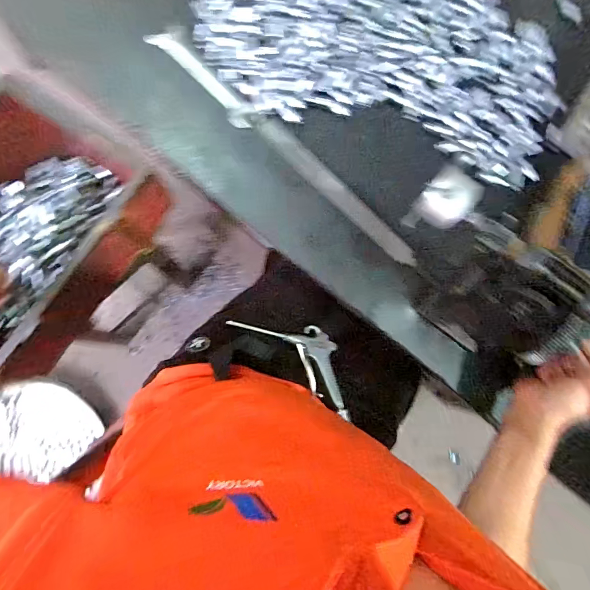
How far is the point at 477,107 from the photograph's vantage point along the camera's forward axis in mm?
533

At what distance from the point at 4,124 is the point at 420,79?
651 millimetres

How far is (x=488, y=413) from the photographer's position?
1.588ft

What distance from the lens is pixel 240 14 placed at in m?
0.50

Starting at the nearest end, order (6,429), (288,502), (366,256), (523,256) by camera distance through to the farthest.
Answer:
(288,502) < (523,256) < (366,256) < (6,429)

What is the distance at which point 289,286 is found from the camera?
61.0 centimetres

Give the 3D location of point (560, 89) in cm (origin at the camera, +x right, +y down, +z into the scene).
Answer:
(37.5, -29.1, 54.5)

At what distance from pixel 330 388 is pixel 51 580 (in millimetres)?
437

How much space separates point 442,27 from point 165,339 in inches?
34.68

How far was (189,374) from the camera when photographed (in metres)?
0.51

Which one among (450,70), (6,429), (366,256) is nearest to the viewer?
(366,256)

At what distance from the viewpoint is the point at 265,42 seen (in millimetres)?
490

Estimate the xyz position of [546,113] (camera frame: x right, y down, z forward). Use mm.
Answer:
(357, -258, 547)

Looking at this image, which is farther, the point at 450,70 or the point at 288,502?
the point at 450,70

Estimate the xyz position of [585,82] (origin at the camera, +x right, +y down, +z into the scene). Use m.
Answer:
(0.383, -0.281, 0.509)

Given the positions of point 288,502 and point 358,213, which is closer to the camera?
point 288,502

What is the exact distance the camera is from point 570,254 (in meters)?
0.50

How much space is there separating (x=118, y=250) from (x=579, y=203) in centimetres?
63.5

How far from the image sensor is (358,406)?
59.8 centimetres

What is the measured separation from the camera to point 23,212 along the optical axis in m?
0.58

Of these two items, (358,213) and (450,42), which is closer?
(358,213)

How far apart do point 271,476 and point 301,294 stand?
1.266ft

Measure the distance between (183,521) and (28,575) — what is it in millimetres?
65
